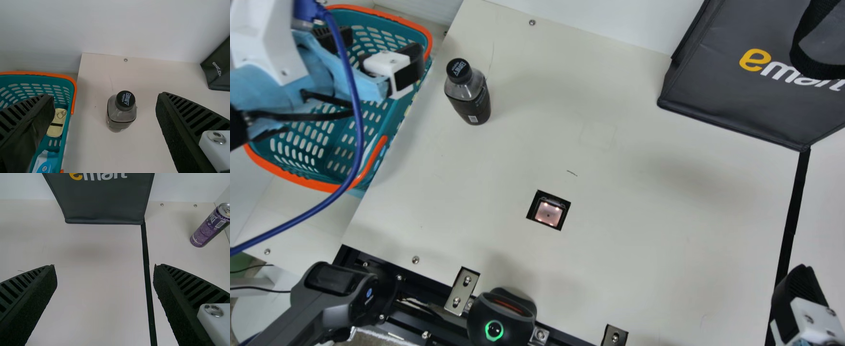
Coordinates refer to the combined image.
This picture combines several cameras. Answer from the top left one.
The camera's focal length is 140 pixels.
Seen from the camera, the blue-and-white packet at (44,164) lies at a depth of 418 mm.
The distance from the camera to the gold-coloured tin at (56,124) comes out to 485 mm.
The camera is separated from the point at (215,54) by 506 mm.
